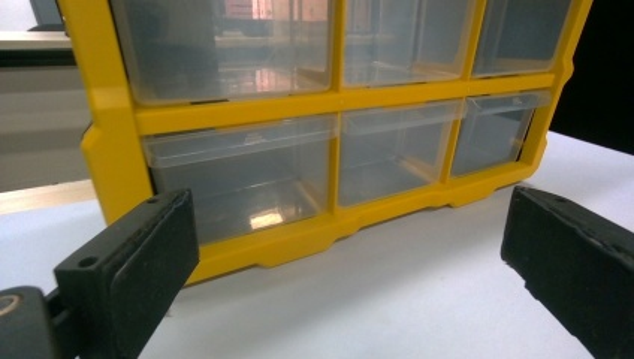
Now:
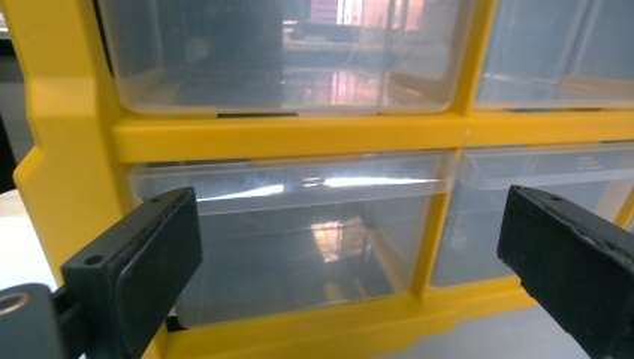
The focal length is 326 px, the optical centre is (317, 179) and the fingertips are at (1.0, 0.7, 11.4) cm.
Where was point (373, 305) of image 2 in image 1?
[304, 222]
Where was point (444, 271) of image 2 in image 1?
[345, 194]
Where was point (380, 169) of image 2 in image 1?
[294, 127]
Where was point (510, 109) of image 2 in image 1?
[367, 86]
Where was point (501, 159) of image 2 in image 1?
[365, 116]
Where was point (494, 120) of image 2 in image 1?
[356, 93]
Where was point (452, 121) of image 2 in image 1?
[331, 96]
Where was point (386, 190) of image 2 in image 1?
[299, 139]
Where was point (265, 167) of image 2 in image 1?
[224, 131]
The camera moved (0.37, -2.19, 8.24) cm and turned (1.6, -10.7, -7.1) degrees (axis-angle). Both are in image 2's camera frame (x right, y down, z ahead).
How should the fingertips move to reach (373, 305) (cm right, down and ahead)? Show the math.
In image 1: (304, 222)
Lens distortion: small
With the camera's turn undone = (304, 222) rotated by (-1.6, 10.7, 7.1) degrees = (359, 234)
Shift in y = 234 - 305 = -71 px
Pixels from centre = 234 - 179 = 55 px
Depth = (focal length · move down - pixels from centre · move ahead) / shift = (326 · (-2.19) - 55 · 8.24) / (-71) = (-713.94 - 453.2) / (-71) = -1167.14 / (-71) = 16.4 cm
Right of the camera = (x - centre x) · depth / focal length = (373 - 317) · 16.4 / 326 = 2.8 cm
Down from the camera = (y - centre y) · depth / focal length = (305 - 179) · 16.4 / 326 = 6.3 cm
From the fingertips = (right, down, depth) - fingertips = (2.8, 6.3, 16.4) - (1.0, 0.7, 11.4) = (1.8, 5.6, 5.0) cm
If I closed now, would that point be between the fingertips? no
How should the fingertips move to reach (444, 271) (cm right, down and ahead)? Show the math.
In image 1: (345, 194)
Lens distortion: small
With the camera's turn undone = (345, 194) rotated by (-1.6, 10.7, 7.1) degrees = (405, 211)
Shift in y = 211 - 271 = -60 px
Pixels from centre = 211 - 179 = 32 px
Depth = (focal length · move down - pixels from centre · move ahead) / shift = (326 · (-2.19) - 32 · 8.24) / (-60) = (-713.94 - 263.68) / (-60) = -977.62 / (-60) = 16.3 cm
Right of the camera = (x - centre x) · depth / focal length = (444 - 317) · 16.3 / 326 = 6.3 cm
Down from the camera = (y - centre y) · depth / focal length = (271 - 179) · 16.3 / 326 = 4.6 cm
From the fingertips = (right, down, depth) - fingertips = (6.3, 4.6, 16.3) - (1.0, 0.7, 11.4) = (5.3, 3.9, 4.9) cm
If I closed now, would that point be between the fingertips? no
